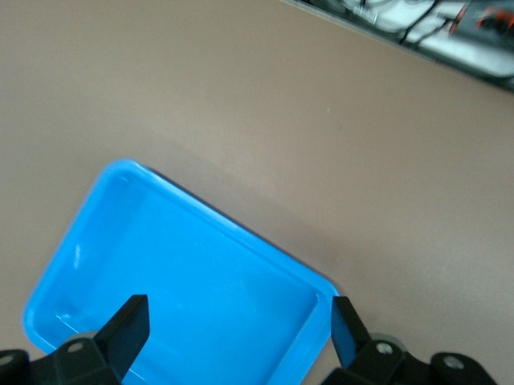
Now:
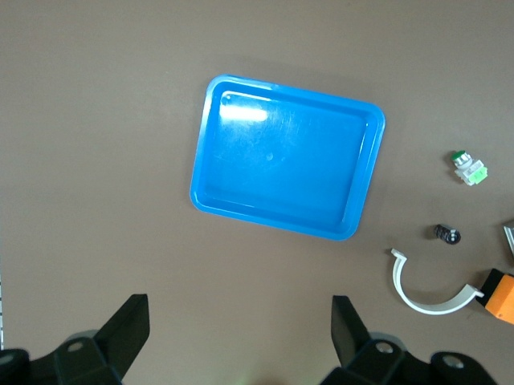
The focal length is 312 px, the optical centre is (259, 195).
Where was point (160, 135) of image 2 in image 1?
[26, 205]
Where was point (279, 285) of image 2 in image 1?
out of view
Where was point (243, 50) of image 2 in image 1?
[177, 135]
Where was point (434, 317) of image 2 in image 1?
out of view
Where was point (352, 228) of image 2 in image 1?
out of view
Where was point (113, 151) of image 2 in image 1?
out of view
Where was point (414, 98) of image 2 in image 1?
[396, 289]
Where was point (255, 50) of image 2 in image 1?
[193, 141]
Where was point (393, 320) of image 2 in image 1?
out of view
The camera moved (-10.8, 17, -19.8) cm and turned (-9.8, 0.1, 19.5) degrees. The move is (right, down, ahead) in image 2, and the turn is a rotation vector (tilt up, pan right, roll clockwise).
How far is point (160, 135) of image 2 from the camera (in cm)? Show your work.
In image 1: (26, 205)
Lens distortion: small
With the camera's turn undone = (26, 205) rotated by (9.8, -0.1, -19.5) degrees = (36, 229)
Shift in x = 36 − 160 = -124 px
Pixels from centre = 36 − 259 = -223 px
Depth = (focal length × move right − pixels from centre × move ahead) / shift = (312 × (-10.8) − (-223) × (-19.8)) / (-124) = (-3369.6 − 4415.4) / (-124) = -7785 / (-124) = 62.8 cm
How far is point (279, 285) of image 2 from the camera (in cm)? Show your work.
In image 1: out of view, so can't triangulate
Depth ≈ 66.5 cm
